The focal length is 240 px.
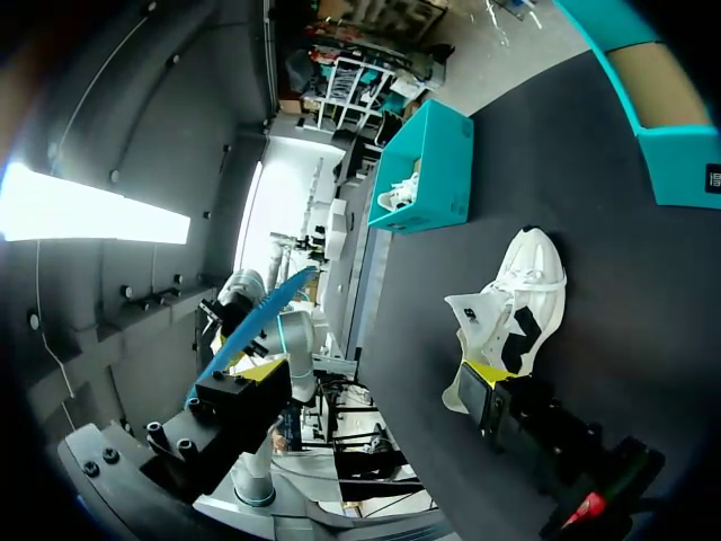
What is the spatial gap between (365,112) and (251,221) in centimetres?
302.0

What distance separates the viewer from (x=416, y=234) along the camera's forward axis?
75.0cm

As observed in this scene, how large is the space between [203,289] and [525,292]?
498.9 cm

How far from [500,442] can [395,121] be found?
1830 mm

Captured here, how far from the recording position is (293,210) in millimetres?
4341

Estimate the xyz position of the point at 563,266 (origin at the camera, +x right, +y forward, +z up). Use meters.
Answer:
(0.269, 0.261, 0.016)

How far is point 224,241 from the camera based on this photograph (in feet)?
13.42

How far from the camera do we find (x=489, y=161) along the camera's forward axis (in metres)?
0.44

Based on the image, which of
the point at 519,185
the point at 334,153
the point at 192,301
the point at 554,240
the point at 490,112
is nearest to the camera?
the point at 554,240

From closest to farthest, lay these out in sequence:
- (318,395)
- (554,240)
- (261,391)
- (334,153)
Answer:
(261,391) < (554,240) < (318,395) < (334,153)

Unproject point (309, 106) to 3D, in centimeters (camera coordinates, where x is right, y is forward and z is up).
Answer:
(-130.0, 360.8, 334.3)

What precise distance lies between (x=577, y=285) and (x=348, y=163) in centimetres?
350.4

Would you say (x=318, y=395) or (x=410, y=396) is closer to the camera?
(x=410, y=396)

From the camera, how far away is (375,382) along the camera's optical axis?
34.26 inches

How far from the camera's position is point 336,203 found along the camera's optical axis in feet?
8.07

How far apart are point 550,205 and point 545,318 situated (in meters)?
0.18

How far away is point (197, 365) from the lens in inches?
151.77

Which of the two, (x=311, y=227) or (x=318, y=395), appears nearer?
(x=318, y=395)

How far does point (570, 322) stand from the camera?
0.24m

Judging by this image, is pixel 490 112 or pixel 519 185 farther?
pixel 490 112

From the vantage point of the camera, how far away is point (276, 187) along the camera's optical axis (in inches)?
166.12

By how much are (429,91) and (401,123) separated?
198.4 cm

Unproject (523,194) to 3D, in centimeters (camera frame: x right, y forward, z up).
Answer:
(26.4, 34.6, 14.9)
